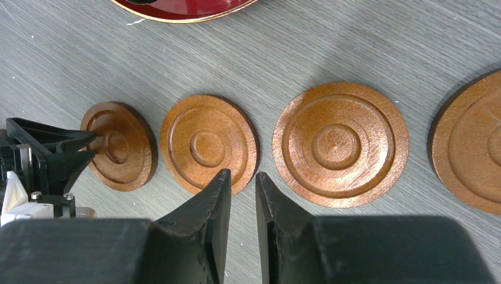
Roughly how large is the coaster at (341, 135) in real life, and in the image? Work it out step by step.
Actual size ≈ 10.7 cm
Edge pixels: (273, 144), (408, 144)
Size in pixels = 408 − 273 = 135 px
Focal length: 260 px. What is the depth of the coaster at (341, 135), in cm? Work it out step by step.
Distance from the camera = focal length × actual size ÷ size in pixels = 260 × 10.7 ÷ 135 = 20.6 cm
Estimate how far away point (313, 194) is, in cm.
23.1
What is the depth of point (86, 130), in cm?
30.7
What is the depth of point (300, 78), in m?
0.22
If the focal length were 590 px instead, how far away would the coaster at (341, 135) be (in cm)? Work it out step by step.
Distance from the camera = focal length × actual size ÷ size in pixels = 590 × 10.7 ÷ 135 = 46.8 cm
